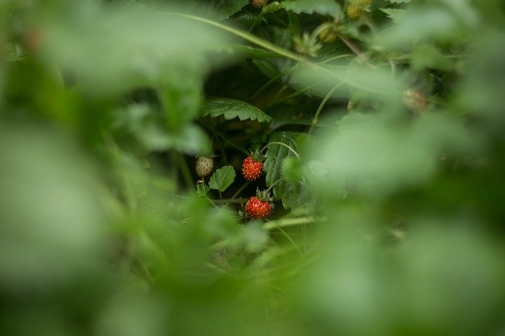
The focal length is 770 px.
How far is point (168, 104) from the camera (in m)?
0.26
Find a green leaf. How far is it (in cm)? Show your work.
Location: (275, 170)
Opposite edges: (276, 132), (289, 207)
Span in the image = √((289 - 276)² + (207 - 132)²) = 76 px
Actual span ≈ 4.1 cm
Distance from the camera = focal length × actual span / span in the image = 770 × 4.1 / 76 = 41.5 cm
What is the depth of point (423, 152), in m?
0.24
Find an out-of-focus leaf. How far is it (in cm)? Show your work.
Location: (124, 46)
Opposite edges: (43, 41), (220, 44)
Span in the image = √((220 - 43)² + (44 - 41)²) = 177 px
Actual span ≈ 5.3 cm
Distance from the camera = focal length × actual span / span in the image = 770 × 5.3 / 177 = 23.1 cm
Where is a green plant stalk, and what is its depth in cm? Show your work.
Location: (277, 48)
Opposite edges: (160, 13), (386, 92)
Span in the image = √((386 - 160)² + (92 - 13)²) = 239 px
Actual span ≈ 10.8 cm
Distance from the camera = focal length × actual span / span in the image = 770 × 10.8 / 239 = 34.8 cm
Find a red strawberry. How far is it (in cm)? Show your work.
Location: (252, 166)
Opposite edges: (248, 180), (257, 151)
Span in the image = √((257 - 248)² + (180 - 151)²) = 30 px
Actual span ≈ 1.7 cm
Distance from the camera = focal length × actual span / span in the image = 770 × 1.7 / 30 = 43.6 cm
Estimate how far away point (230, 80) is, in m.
0.46
